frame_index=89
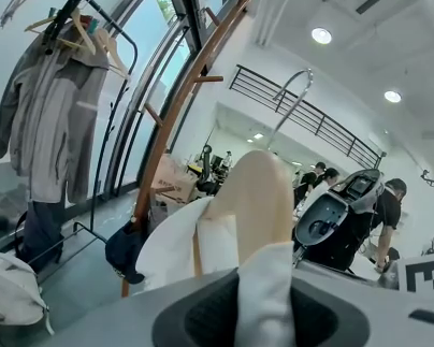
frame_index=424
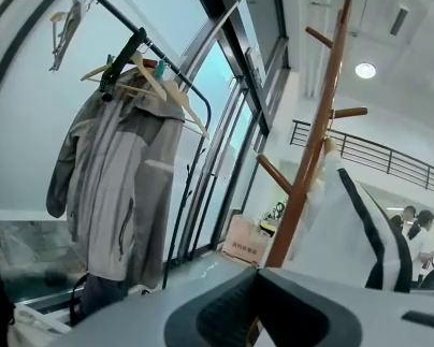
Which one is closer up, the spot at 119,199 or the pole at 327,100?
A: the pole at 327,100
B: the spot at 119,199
A
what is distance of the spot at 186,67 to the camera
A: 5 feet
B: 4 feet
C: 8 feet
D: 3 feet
B
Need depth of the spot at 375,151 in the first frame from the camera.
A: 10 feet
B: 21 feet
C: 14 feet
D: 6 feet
C
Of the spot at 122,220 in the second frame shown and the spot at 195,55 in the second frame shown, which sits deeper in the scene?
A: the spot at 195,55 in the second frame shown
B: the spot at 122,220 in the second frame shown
A
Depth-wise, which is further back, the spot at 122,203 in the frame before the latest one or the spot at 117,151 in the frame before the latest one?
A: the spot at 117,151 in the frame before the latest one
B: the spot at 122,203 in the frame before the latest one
B
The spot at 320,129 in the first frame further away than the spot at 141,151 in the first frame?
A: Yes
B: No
A
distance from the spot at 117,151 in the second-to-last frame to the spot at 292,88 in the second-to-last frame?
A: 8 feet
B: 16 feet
B
